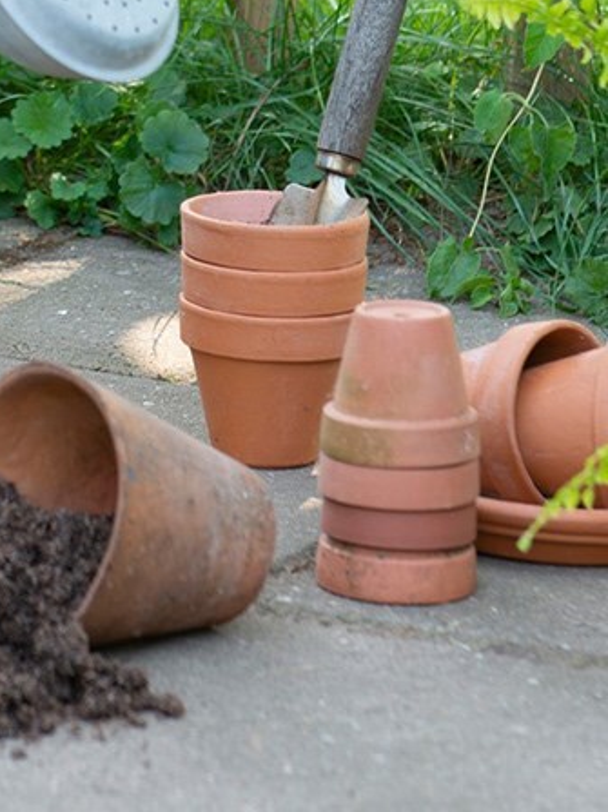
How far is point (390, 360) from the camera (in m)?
3.015
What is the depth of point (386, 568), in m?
3.026
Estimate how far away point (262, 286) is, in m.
3.160
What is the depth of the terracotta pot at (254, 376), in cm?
317.8
